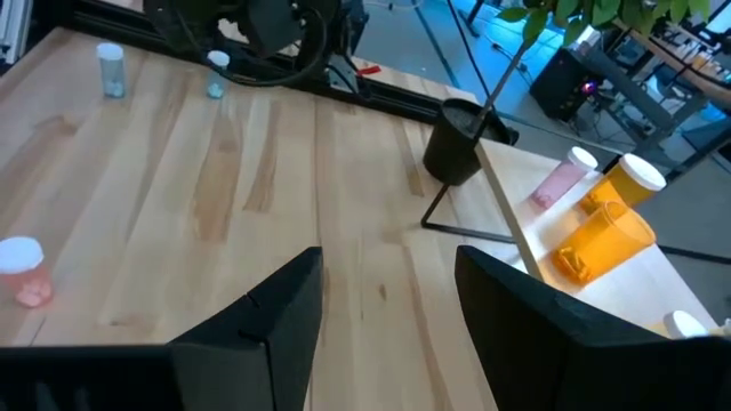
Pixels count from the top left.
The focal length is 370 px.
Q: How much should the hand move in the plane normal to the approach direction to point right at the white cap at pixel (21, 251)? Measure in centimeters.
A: 24.7 left, then 6.5 down
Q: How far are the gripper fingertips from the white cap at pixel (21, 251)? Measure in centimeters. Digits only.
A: 28.6
